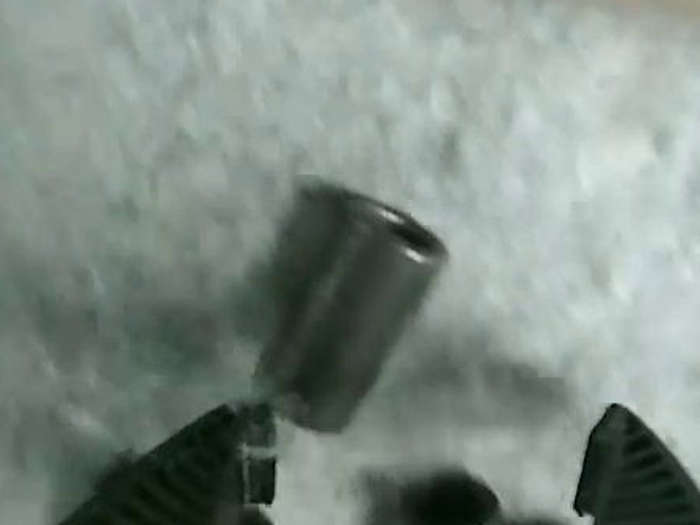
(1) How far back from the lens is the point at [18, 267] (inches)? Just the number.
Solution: 4.6
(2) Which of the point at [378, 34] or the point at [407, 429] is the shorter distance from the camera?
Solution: point at [378, 34]
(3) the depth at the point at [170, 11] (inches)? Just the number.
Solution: 4.0
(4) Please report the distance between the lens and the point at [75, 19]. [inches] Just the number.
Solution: 4.1
